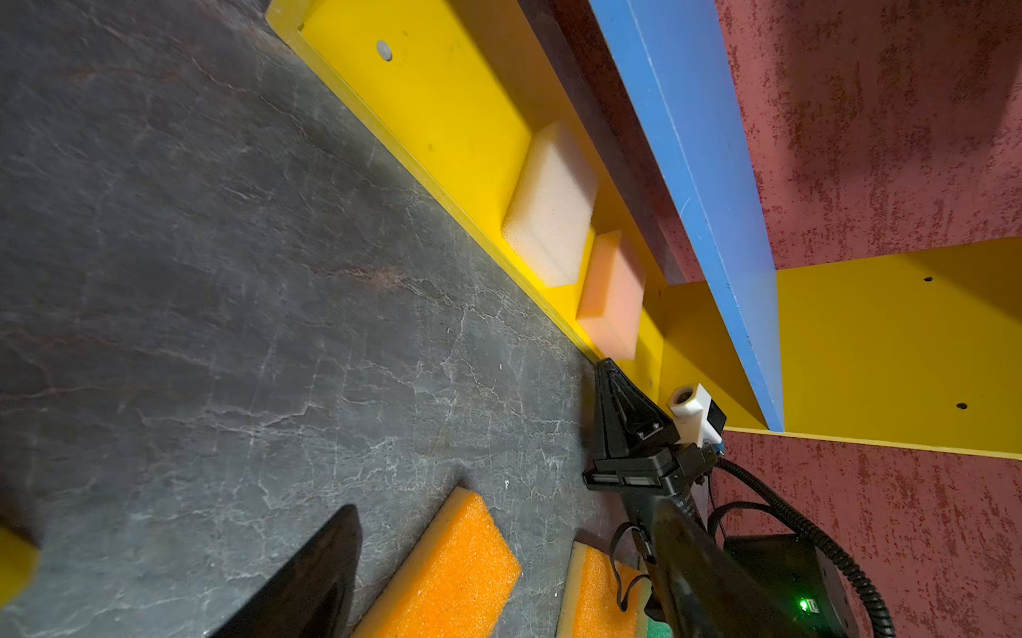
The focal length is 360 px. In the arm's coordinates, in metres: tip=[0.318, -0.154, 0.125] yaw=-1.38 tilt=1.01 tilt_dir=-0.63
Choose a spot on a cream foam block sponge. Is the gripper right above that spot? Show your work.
Cream foam block sponge: pixel (552, 203)
Spot straight below the gripper: (314, 460)
Gap right in the image ≈ 0.141 m
Gap up in the image ≈ 0.156 m
Image right, in the arm's axes = (cos(yaw), sin(yaw)) = (cos(-1.38), sin(-1.38)) = (0.190, -0.982)
Image up, in the arm's axes = (-sin(yaw), cos(yaw)) = (0.982, 0.190)
Move = gap right × image right + gap up × image up = 0.141 × (0.190, -0.982) + 0.156 × (0.982, 0.190) = (0.180, -0.109) m
Goal = tip + move = (0.318, -0.154) + (0.180, -0.109) = (0.498, -0.263) m
Distance to move = √(0.180² + (-0.109)²) = 0.210 m
Lined up (within 0.02 m)? 0.210 ≥ 0.02, so no
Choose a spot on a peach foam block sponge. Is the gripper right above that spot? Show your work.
Peach foam block sponge: pixel (611, 293)
Spot straight below the gripper: (314, 460)
Gap right in the image ≈ 0.231 m
Gap up in the image ≈ 0.106 m
Image right, in the arm's axes = (cos(yaw), sin(yaw)) = (cos(-1.38), sin(-1.38)) = (0.190, -0.982)
Image up, in the arm's axes = (-sin(yaw), cos(yaw)) = (0.982, 0.190)
Move = gap right × image right + gap up × image up = 0.231 × (0.190, -0.982) + 0.106 × (0.982, 0.190) = (0.148, -0.207) m
Goal = tip + move = (0.318, -0.154) + (0.148, -0.207) = (0.466, -0.361) m
Distance to move = √(0.148² + (-0.207)²) = 0.254 m
Lined up (within 0.02 m)? 0.254 ≥ 0.02, so no
